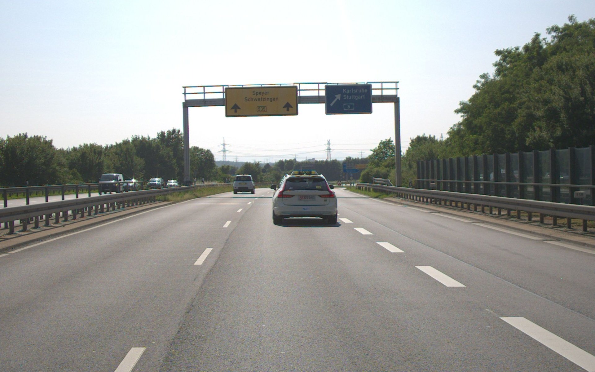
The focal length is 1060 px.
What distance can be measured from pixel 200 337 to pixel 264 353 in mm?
1051

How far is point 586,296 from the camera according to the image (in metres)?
13.2

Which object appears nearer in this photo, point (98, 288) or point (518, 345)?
point (518, 345)

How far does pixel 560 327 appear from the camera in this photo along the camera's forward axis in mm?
10512

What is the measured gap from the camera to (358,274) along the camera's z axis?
1600cm

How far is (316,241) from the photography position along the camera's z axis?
2383cm

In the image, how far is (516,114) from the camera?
223ft

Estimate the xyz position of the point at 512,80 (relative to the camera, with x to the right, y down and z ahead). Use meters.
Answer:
(15.58, -7.24, 76.17)

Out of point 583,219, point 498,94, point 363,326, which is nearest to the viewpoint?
point 363,326

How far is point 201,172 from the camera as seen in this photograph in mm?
76832

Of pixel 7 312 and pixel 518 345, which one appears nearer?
pixel 518 345

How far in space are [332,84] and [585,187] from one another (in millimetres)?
49230

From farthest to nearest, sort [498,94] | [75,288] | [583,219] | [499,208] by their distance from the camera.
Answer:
[498,94]
[499,208]
[583,219]
[75,288]

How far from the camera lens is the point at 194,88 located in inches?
3021

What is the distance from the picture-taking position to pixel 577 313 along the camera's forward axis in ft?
38.2

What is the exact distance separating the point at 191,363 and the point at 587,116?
170 ft

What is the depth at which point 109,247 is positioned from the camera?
70.2ft

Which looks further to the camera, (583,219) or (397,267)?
(583,219)

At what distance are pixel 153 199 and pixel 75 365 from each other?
41.6m

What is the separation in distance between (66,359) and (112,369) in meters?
0.63

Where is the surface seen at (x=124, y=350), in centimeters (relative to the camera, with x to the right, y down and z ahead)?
(-152, 148, 942)

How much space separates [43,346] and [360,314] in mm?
3645

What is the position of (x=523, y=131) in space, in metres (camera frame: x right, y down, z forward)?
(14.32, -3.18, 66.78)
